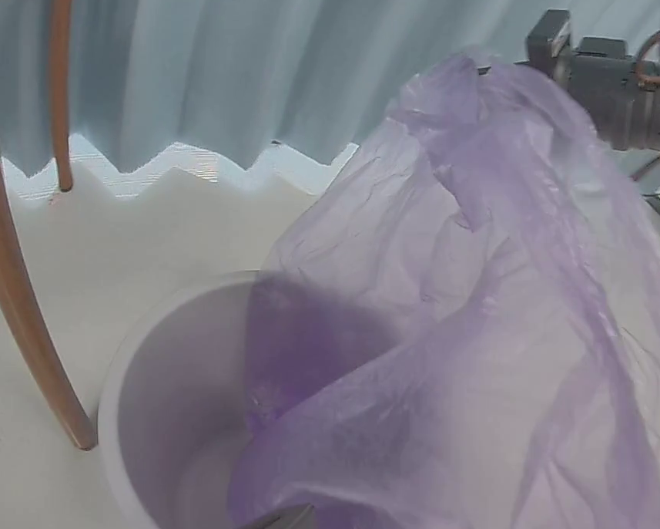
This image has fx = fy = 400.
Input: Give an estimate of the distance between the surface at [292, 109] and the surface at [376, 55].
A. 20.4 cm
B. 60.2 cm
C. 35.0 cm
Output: A
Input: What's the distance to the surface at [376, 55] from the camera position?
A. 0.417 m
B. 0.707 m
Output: B
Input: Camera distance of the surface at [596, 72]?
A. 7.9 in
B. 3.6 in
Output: A
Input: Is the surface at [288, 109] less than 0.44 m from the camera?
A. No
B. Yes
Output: A
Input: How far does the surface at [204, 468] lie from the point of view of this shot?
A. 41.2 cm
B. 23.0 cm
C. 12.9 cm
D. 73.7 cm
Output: A
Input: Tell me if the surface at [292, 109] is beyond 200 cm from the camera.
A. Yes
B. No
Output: B
